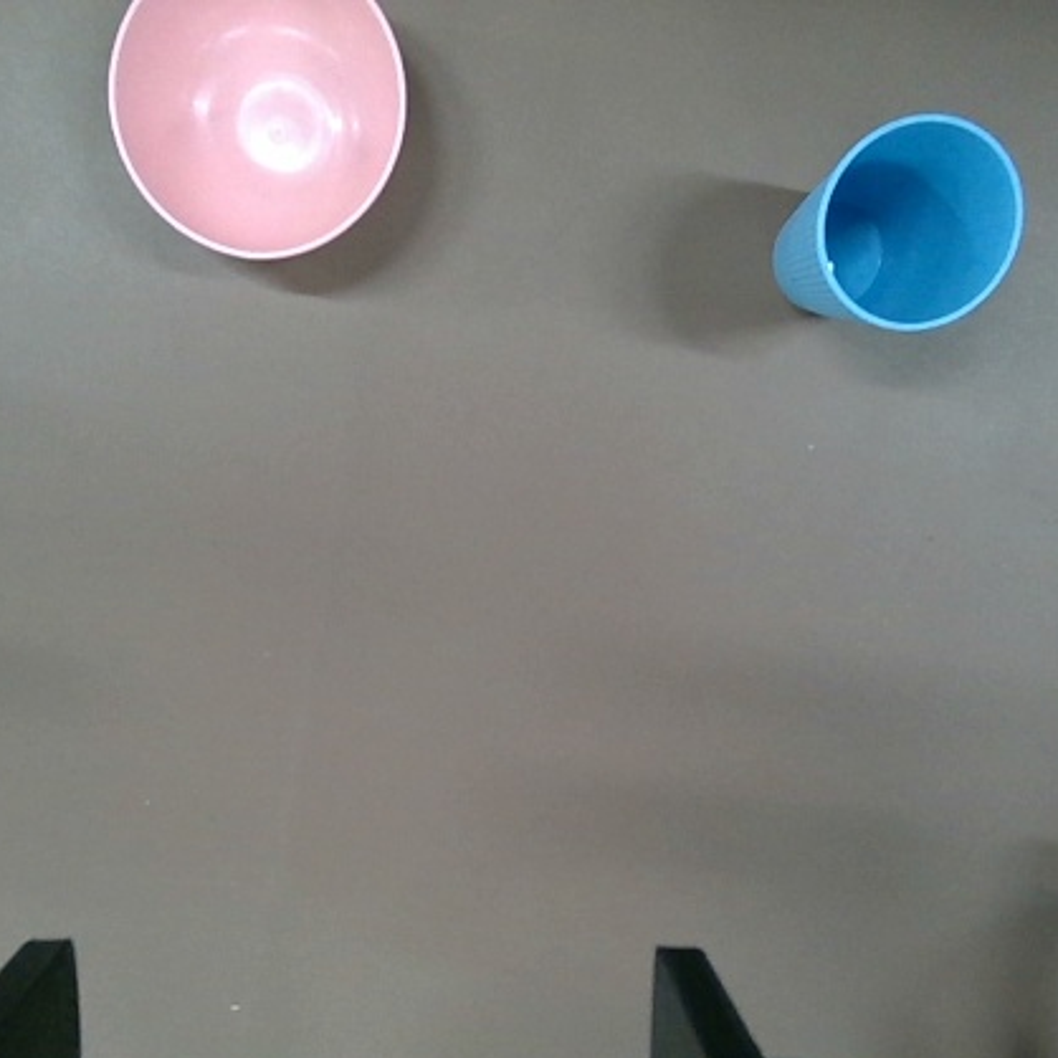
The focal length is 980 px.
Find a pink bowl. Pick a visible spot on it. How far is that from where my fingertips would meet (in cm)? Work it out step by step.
Where the fingertips would meet: at (374, 968), depth ≈ 16.4 cm
Pink bowl: at (256, 107), depth ≈ 48.4 cm
Ahead = object depth - fingertip depth = 48.4 - 16.4 = 32.0 cm
Right of the fingertips ≈ -8.0 cm
Down from the fingertips ≈ -31.1 cm
Distance = √(ahead² + right² + down²) = √(32.0² + (-8.0)² + (-31.1)²) = 45.3 cm
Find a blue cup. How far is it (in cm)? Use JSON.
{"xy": [907, 234], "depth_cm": 46.7}
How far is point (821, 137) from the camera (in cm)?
48.3
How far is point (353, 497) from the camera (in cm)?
53.1
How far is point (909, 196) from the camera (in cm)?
44.9
